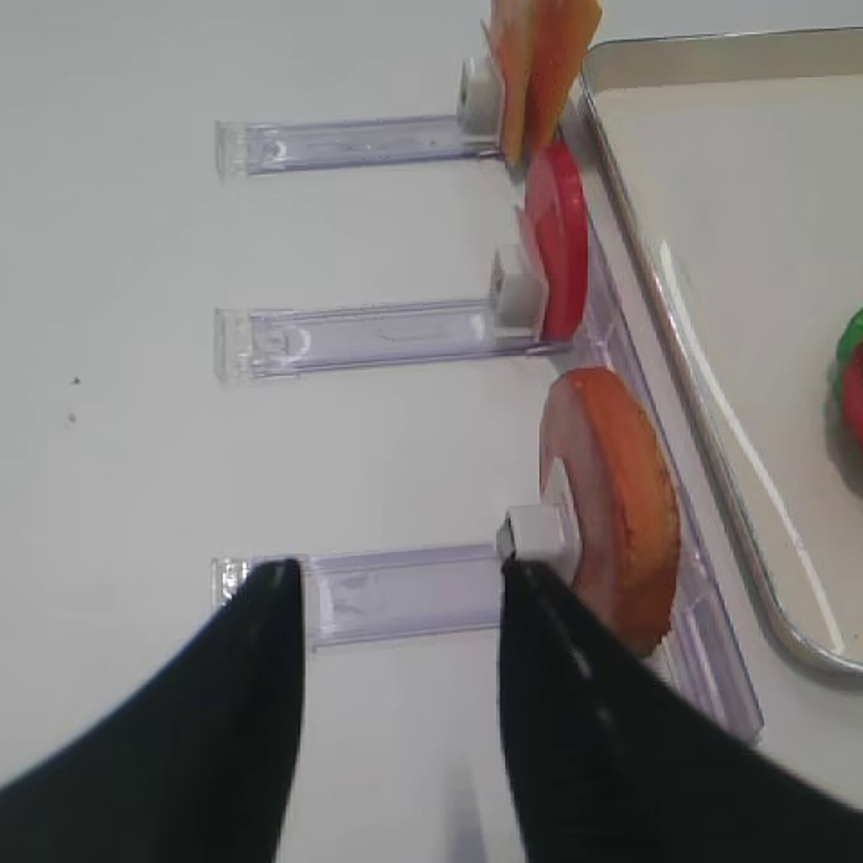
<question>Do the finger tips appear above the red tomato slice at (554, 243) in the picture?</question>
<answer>no</answer>
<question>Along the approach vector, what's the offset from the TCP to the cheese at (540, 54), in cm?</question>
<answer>about 35.6 cm</answer>
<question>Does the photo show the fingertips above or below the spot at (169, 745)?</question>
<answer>above</answer>
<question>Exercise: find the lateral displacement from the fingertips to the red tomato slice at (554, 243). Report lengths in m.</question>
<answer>right by 0.066 m</answer>
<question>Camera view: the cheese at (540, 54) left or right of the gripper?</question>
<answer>right</answer>
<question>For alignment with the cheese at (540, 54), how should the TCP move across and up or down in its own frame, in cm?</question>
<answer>right by 7.3 cm / up by 6.6 cm</answer>
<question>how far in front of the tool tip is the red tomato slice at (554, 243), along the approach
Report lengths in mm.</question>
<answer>about 252 mm</answer>
